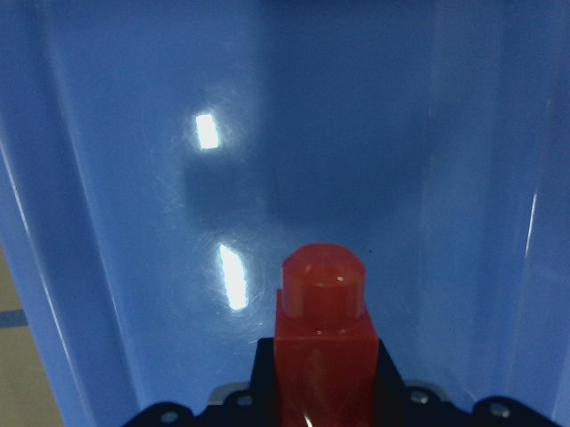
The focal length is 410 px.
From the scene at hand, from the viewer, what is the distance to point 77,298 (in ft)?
0.611

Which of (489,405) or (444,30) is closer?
(489,405)

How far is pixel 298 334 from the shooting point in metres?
0.124

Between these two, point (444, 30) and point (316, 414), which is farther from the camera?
point (444, 30)

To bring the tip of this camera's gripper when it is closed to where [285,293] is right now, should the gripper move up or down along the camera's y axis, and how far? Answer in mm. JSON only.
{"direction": "up", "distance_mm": 32}

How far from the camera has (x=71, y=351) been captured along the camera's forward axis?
0.603ft

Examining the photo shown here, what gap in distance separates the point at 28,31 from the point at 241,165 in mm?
97

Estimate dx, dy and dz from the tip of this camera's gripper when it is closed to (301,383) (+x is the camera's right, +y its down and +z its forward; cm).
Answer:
(-0.8, -0.5, -3.3)

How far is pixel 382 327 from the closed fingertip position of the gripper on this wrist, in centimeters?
7.7

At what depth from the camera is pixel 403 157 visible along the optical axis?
19.2 cm

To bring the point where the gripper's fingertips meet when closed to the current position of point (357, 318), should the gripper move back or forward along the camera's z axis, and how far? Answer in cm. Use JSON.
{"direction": "back", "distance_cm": 3.1}

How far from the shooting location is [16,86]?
0.505 feet

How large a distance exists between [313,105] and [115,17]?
0.087 m

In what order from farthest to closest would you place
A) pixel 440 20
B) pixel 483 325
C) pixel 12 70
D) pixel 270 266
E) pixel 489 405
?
1. pixel 483 325
2. pixel 270 266
3. pixel 440 20
4. pixel 12 70
5. pixel 489 405

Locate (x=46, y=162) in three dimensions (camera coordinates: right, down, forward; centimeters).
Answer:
(-9.8, -2.2, 16.8)

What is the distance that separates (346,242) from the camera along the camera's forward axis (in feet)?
0.675

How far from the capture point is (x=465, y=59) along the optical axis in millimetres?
179

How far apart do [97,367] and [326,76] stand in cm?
17.4

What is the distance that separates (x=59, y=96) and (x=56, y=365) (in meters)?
0.116

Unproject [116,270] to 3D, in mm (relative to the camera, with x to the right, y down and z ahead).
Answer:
(-84, 27, 202)

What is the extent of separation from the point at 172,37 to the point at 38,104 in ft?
0.195

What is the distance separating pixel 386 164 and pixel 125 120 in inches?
4.65

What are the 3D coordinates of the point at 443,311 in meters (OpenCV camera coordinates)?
(0.085, 0.053, 0.224)

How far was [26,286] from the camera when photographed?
16.8 centimetres

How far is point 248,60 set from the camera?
6.81 inches

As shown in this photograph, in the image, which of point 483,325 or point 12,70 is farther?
point 483,325

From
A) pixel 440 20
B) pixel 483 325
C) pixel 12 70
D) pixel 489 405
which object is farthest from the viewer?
pixel 483 325
